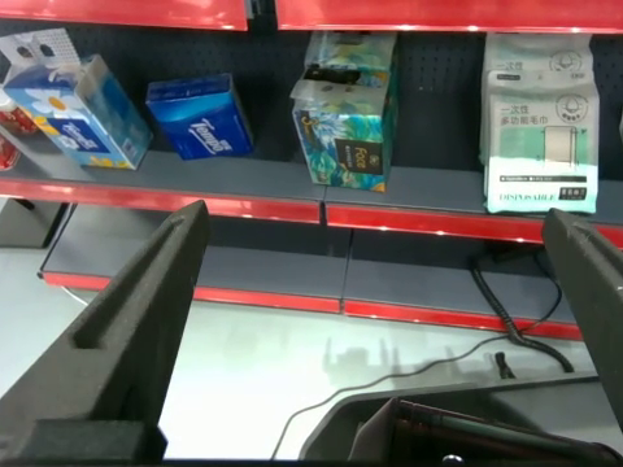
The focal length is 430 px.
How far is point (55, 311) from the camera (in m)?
1.369
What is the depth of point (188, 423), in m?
1.126
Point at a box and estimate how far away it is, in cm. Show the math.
Pixel: (194, 104)
Edges: (160, 123), (243, 113)
Size in pixels = sqrt((243 - 160)^2 + (123 - 113)^2) = 84 px
Real size: about 14.7 cm
Depth = focal length * real size / size in pixels = 430 * 14.7 / 84 = 75.2 cm
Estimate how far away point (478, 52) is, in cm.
80.4
